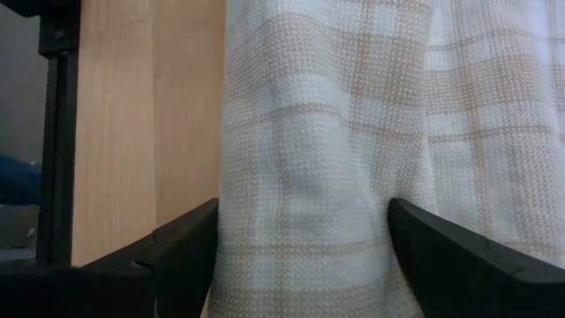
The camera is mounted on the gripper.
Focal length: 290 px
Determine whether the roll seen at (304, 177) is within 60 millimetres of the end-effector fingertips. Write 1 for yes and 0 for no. 1
